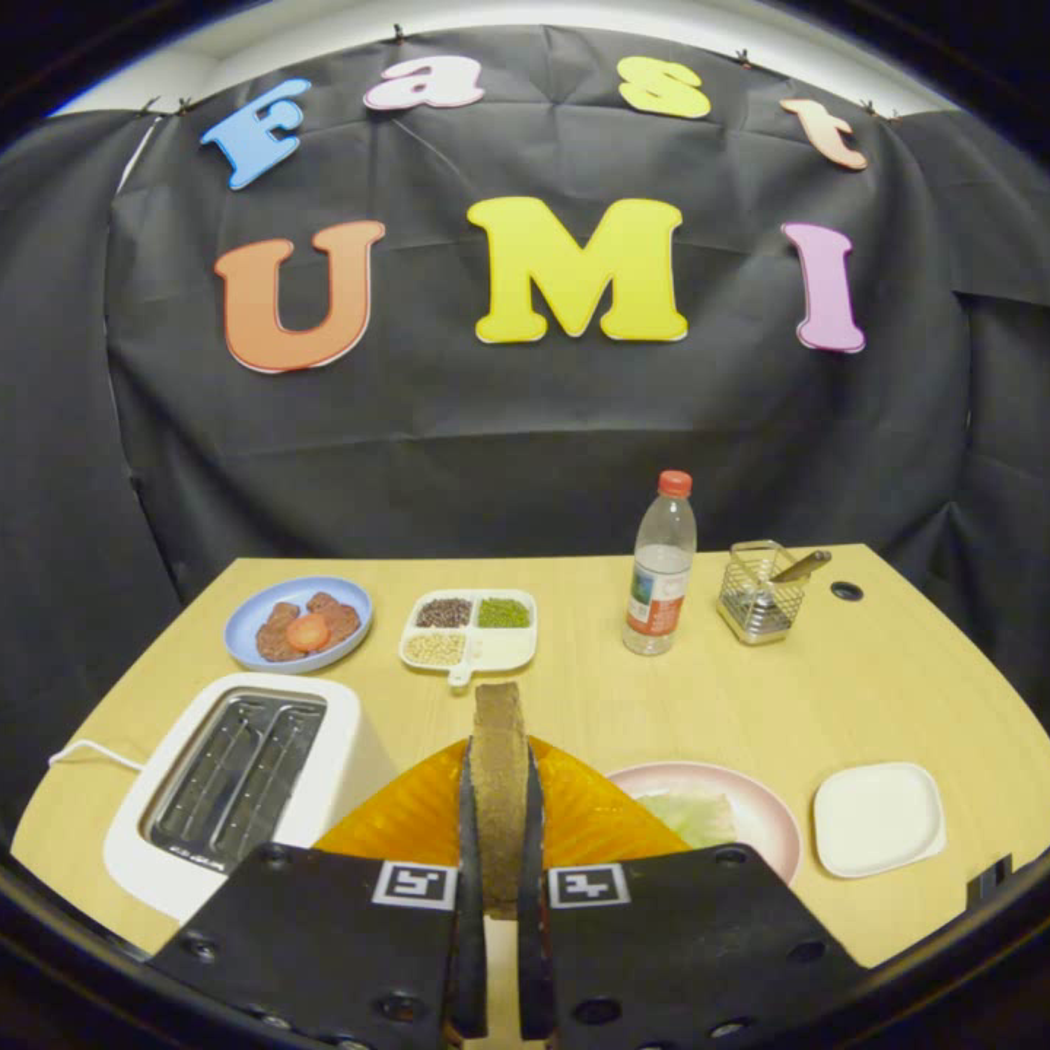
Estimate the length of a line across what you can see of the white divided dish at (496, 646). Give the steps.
True size ≈ 16.3 cm
Opposite edges: (400, 639), (535, 639)
Size in the image = 535 − 400 = 135 px
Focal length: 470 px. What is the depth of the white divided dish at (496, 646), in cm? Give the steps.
Distance from the camera = focal length × true size ÷ size in the image = 470 × 16.3 ÷ 135 = 56.7 cm
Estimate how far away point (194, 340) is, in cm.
62.2
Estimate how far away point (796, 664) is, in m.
0.477
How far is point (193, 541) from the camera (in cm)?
77.9
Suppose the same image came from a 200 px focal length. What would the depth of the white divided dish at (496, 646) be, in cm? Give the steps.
Distance from the camera = focal length × true size ÷ size in the image = 200 × 16.3 ÷ 135 = 24.1 cm
